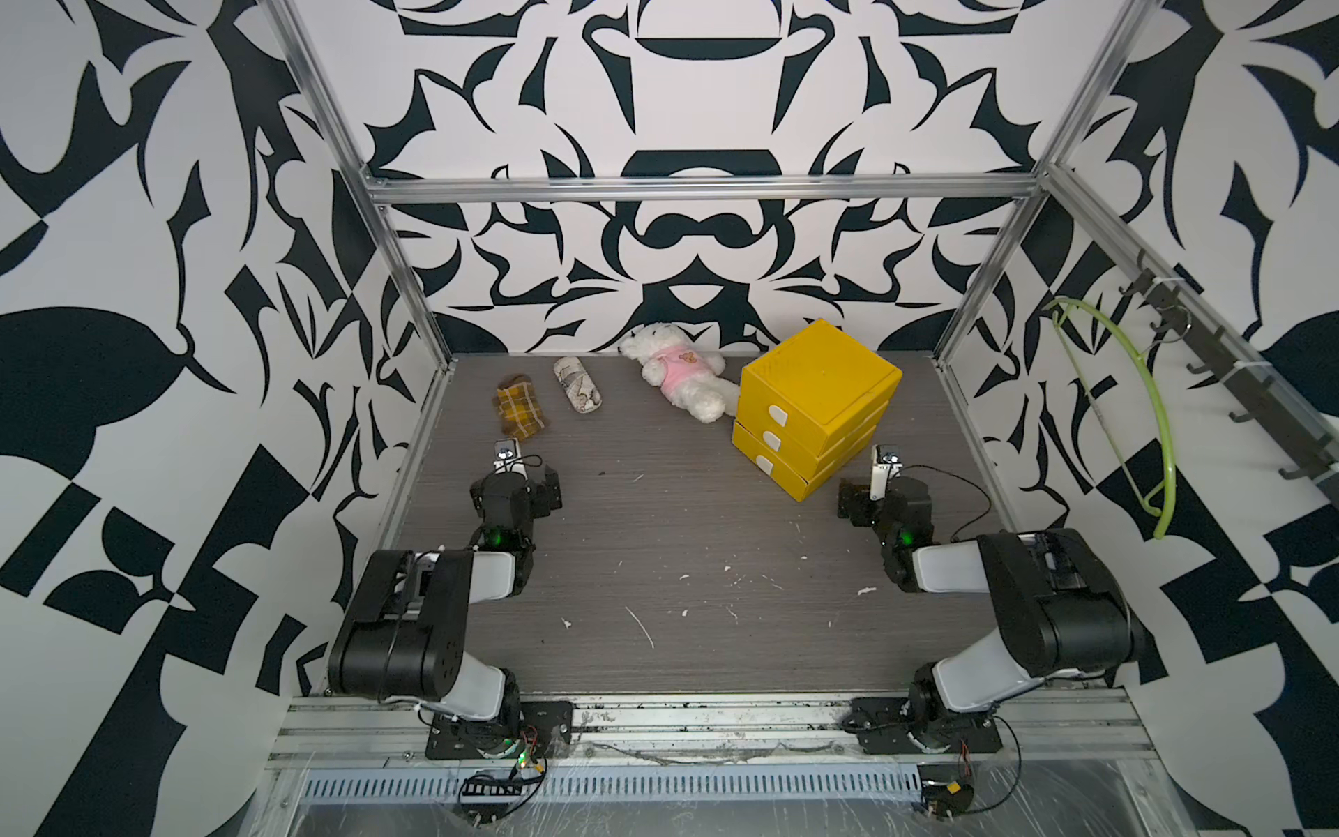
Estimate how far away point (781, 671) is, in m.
0.813
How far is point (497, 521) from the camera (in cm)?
72.5
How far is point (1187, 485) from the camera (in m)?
0.688
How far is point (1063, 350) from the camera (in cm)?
87.2
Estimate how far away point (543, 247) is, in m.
1.055
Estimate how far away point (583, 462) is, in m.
1.068
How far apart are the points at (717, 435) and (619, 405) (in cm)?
21.8
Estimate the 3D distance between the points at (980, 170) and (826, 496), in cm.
65.0
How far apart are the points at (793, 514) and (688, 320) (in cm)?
49.0
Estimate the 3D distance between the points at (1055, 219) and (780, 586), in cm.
76.9
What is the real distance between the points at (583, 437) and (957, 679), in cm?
73.0
